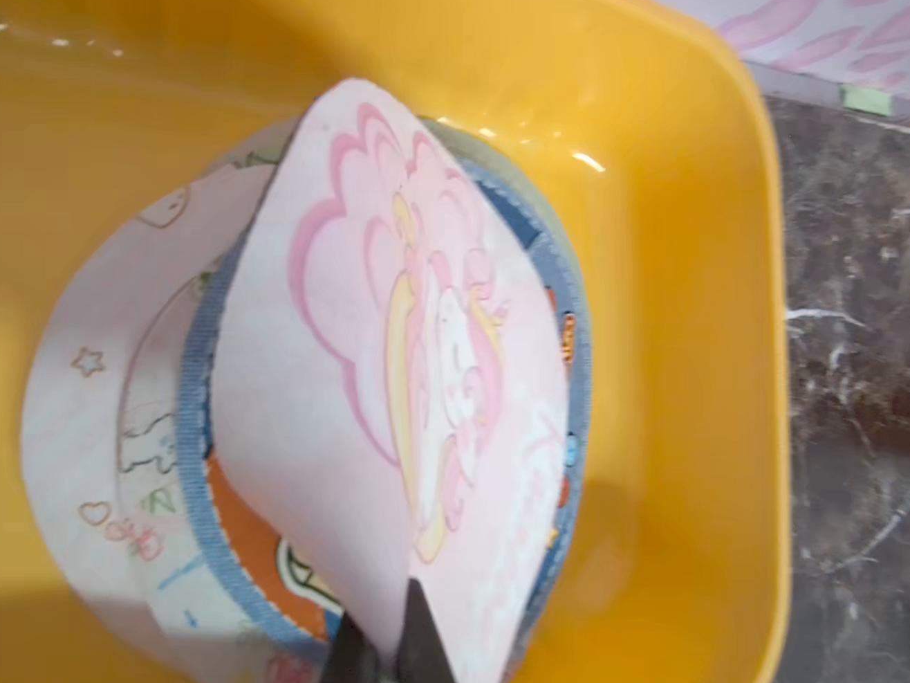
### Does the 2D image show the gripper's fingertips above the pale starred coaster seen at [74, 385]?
No.

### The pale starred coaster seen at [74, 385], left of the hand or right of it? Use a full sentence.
The pale starred coaster seen at [74, 385] is positioned to the gripper's left.

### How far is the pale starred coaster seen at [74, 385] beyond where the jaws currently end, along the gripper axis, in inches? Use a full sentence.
In the gripper's forward direction, the gap from the tips to the pale starred coaster seen at [74, 385] measures 2.2 in.

